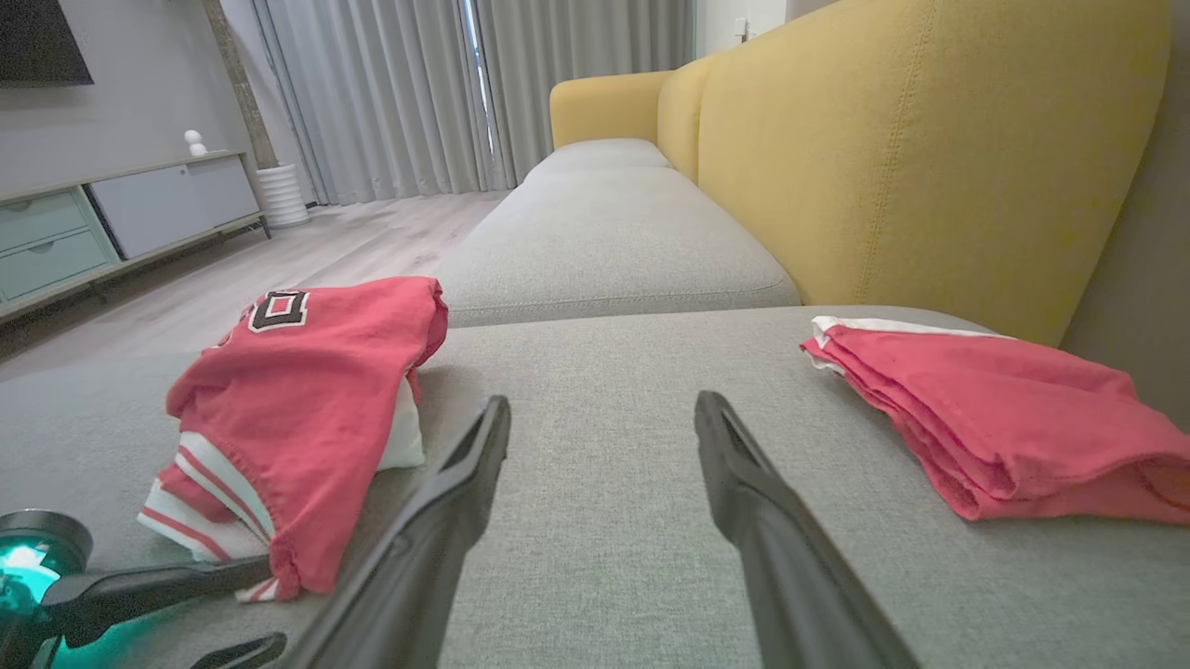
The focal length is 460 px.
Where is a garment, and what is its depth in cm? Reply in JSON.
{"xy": [307, 400], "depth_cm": 22.0}
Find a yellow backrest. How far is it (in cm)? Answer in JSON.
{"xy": [912, 138], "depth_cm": 46.2}
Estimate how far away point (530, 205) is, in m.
1.000
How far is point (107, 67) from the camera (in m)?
2.058
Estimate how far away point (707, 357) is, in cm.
35.0
